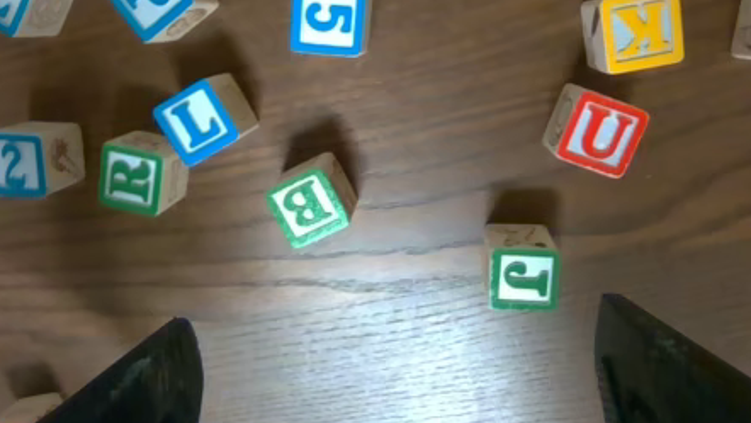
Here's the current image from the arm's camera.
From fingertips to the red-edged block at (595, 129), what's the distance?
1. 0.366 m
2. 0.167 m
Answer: 2
